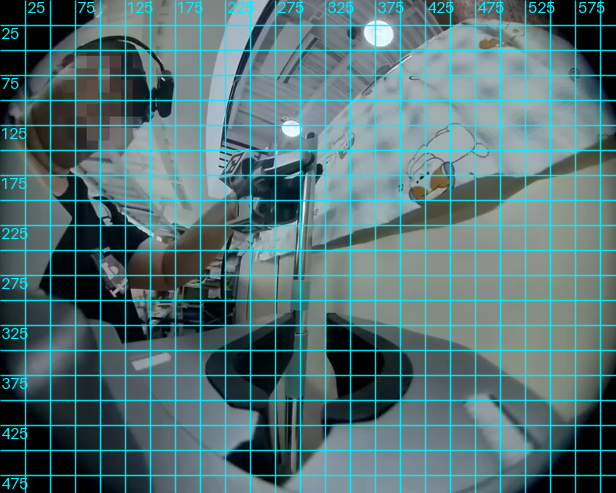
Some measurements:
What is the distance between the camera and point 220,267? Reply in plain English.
2870 mm.
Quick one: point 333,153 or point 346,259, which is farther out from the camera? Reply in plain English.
Point 333,153 is the farther one.
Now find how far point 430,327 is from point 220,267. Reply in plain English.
About 3480 mm.
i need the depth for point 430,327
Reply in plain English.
It's about 131 mm away.
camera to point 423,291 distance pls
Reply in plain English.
151 mm or so.
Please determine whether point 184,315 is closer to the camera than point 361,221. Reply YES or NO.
NO
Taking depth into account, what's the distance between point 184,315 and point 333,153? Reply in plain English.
They're about 3673 mm apart.
